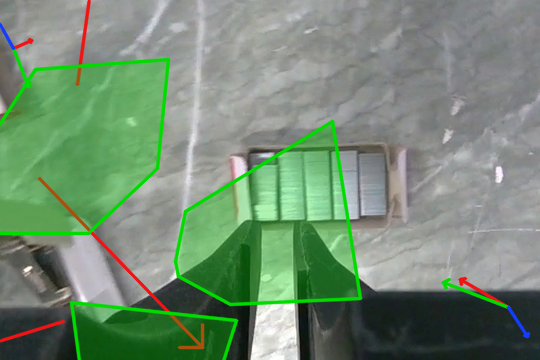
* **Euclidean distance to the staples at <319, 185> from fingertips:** 3.2 in
